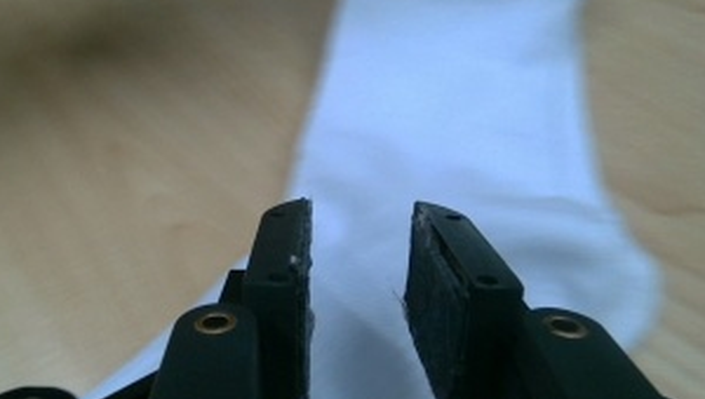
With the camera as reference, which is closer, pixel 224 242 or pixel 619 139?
pixel 224 242

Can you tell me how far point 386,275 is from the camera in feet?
0.483

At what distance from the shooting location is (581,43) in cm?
21.0

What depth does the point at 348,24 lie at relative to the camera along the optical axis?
21.8 centimetres

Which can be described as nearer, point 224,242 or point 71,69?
point 224,242

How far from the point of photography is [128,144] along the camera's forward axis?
0.588 feet

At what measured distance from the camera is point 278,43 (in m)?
0.211

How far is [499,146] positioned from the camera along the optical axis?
174mm

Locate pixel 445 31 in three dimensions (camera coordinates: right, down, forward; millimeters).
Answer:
(37, -68, 214)

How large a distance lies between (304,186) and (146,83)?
82 millimetres

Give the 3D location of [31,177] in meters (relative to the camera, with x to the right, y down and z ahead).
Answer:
(-0.112, -0.008, 0.171)

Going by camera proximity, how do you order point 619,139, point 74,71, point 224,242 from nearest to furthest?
point 224,242 < point 619,139 < point 74,71

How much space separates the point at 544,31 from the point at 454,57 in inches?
1.56

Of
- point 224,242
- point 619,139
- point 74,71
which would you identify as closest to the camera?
point 224,242

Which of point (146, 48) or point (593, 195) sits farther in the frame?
point (146, 48)

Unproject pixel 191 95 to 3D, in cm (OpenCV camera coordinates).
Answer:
(-6.2, -4.0, 19.4)

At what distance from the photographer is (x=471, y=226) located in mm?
93

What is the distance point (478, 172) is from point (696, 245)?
66 mm

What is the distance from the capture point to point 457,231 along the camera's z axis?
0.091 meters

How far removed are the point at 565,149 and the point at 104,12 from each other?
198 millimetres

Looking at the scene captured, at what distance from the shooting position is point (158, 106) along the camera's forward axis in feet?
0.623

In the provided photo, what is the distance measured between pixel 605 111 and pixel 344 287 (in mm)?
116
